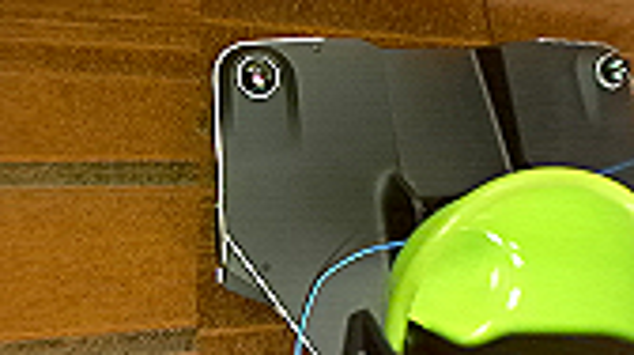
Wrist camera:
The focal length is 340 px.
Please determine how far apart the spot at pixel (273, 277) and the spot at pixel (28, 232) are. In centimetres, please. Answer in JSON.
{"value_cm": 53.7}
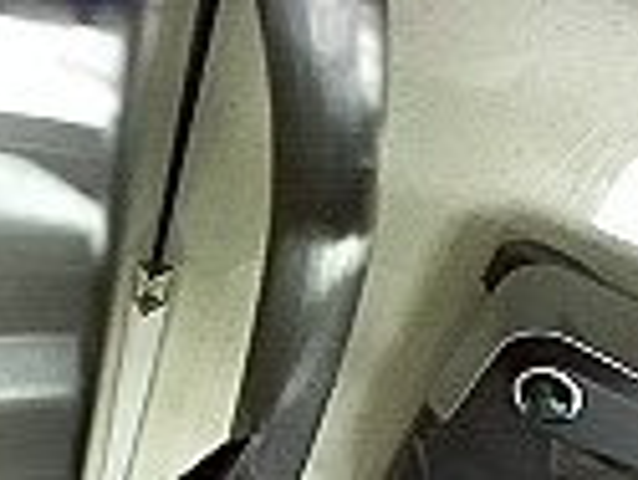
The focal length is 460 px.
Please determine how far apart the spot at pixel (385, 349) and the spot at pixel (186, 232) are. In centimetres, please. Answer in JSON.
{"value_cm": 44.0}
